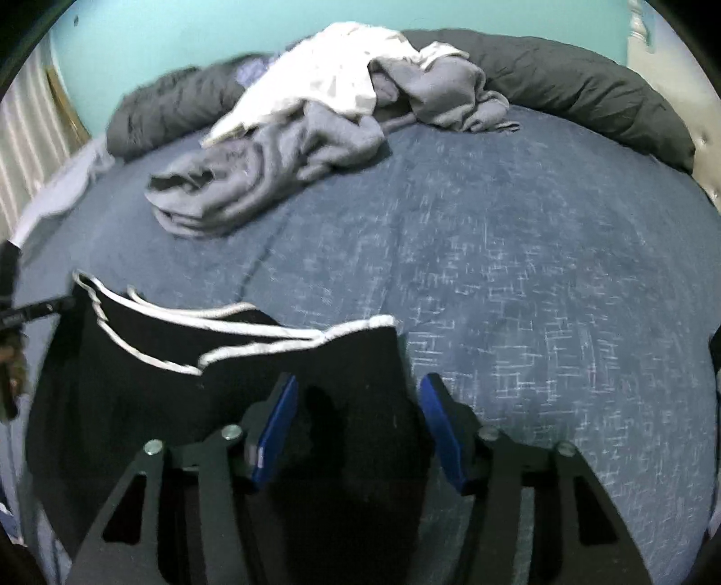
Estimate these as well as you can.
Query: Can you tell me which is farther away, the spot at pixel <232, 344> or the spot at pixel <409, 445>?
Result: spot at pixel <232, 344>
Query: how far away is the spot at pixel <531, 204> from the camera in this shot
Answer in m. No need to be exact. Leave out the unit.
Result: 0.23
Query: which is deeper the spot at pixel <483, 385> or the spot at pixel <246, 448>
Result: spot at pixel <483, 385>
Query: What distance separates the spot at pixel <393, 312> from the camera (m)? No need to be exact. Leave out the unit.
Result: 0.18
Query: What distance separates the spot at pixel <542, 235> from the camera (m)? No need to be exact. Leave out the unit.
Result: 0.20
